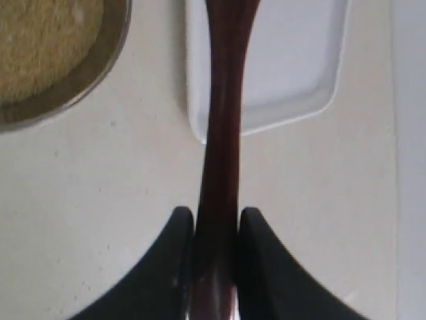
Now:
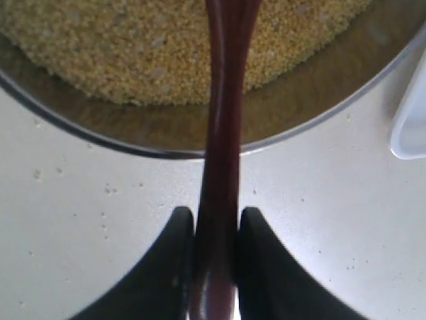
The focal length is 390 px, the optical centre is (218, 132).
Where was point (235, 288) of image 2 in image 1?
moved
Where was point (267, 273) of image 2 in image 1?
on the gripper
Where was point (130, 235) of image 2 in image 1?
out of view
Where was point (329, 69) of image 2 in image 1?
[81, 77]
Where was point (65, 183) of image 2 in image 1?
out of view
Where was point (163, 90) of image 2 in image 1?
out of view
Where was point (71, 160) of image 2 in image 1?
out of view
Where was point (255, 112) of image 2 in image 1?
[35, 110]
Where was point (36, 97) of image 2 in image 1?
out of view
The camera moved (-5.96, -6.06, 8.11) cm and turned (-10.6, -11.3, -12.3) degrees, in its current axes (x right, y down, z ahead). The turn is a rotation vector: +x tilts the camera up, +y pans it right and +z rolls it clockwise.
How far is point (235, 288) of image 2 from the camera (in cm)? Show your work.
Match in image 1: it moved, so can't triangulate
Depth by eye ≈ 10.8 cm
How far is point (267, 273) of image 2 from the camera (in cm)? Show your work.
Match in image 1: it moves with the camera, so can't triangulate
Depth by eye ≈ 8.1 cm
